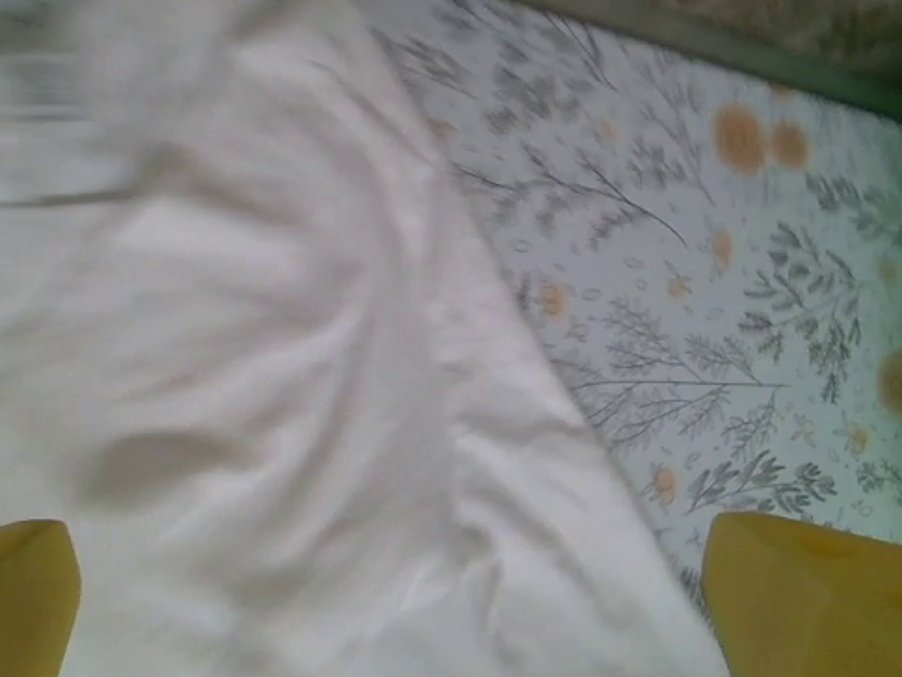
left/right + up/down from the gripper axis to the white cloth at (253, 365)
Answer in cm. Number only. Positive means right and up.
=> -5.1, -8.1
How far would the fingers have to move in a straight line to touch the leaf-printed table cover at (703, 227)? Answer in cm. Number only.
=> 34.7
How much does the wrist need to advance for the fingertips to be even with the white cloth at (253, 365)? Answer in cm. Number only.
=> 17.3
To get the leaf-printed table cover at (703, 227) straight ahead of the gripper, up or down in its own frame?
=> down
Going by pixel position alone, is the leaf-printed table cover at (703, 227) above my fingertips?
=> yes
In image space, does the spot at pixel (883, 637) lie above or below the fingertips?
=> below
